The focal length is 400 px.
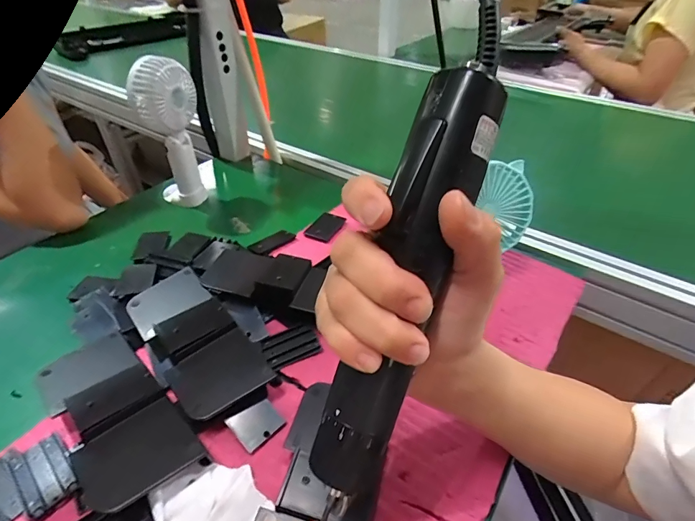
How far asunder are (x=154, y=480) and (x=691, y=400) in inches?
14.65

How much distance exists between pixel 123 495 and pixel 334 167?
1.749 feet

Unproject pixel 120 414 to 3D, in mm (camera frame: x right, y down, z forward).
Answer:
(-171, 116, 303)

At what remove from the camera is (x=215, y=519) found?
0.274m

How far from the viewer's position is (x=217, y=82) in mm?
614

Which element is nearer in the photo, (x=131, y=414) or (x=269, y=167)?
(x=131, y=414)

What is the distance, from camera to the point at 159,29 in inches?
55.63

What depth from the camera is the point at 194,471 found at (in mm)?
294

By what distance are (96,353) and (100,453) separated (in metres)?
0.101

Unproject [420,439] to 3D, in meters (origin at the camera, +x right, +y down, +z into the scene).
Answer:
(0.057, 0.141, 0.317)

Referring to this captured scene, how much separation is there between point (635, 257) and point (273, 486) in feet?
4.702

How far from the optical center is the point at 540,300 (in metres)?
0.437

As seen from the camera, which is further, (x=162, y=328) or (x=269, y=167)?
(x=269, y=167)

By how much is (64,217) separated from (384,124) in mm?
1180

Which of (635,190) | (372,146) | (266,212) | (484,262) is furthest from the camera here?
(372,146)

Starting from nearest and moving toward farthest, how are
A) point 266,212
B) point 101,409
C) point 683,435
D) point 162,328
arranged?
point 683,435
point 101,409
point 162,328
point 266,212

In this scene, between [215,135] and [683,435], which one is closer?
[683,435]

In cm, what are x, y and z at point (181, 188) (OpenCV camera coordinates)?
(-23.8, -10.3, 57.6)

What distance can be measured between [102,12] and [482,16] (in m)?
2.270

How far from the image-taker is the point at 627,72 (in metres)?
0.992

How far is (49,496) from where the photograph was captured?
0.279 metres

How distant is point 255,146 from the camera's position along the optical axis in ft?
2.443

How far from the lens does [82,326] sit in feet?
1.305
